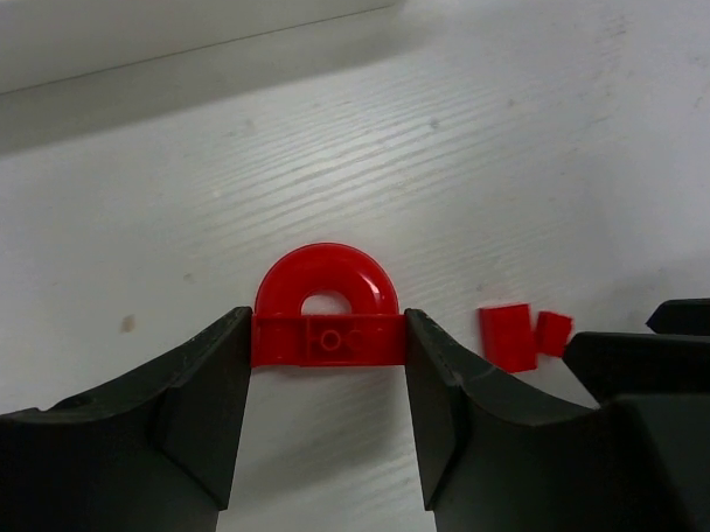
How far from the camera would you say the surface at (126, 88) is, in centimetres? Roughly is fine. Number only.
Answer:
15
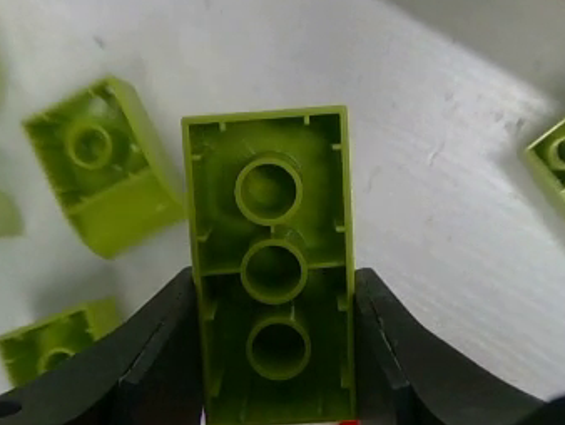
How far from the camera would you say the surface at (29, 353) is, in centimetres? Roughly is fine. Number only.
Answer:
20
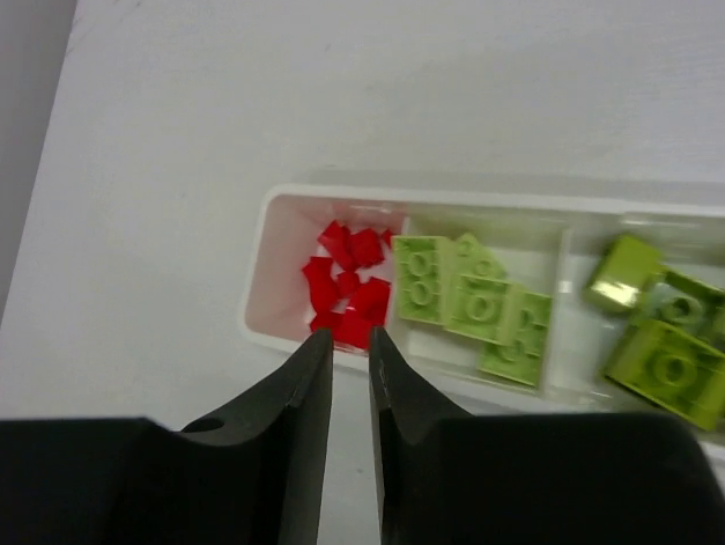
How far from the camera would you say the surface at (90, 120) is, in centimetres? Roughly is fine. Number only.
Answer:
49
